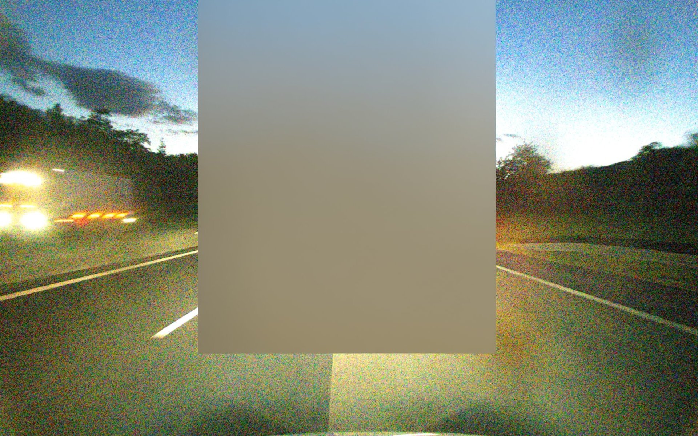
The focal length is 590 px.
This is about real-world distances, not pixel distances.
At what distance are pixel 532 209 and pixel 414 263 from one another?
30.8m

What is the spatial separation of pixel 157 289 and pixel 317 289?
3262mm

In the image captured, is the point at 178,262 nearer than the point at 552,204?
Yes

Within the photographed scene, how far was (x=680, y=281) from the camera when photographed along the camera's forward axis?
14.8 m

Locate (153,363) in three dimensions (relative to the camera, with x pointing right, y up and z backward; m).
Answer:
(-2.07, -1.46, -6.05)

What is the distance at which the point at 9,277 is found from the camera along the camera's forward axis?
41.0 ft

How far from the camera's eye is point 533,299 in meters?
11.3

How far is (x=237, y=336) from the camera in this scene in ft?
24.8

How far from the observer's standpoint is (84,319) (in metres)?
8.53

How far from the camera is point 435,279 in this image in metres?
14.6

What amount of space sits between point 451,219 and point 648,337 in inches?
341

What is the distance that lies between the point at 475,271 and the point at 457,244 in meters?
1.31

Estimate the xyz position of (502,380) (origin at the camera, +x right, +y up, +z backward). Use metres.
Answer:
(1.40, -1.50, -5.55)

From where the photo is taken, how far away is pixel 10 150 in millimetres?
54914

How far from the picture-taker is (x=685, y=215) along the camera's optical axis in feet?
79.3

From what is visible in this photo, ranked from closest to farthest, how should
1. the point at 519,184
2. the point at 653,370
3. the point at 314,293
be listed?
the point at 653,370 < the point at 314,293 < the point at 519,184

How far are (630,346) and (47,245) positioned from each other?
1316 cm

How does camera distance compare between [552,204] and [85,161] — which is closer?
[552,204]

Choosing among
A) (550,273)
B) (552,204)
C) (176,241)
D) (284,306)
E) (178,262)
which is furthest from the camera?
(552,204)

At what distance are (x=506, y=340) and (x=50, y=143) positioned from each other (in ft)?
201

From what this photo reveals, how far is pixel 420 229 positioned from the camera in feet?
58.3

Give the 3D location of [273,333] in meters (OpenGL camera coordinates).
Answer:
(-1.07, -1.49, -7.67)

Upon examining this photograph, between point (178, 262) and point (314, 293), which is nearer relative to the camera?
point (314, 293)
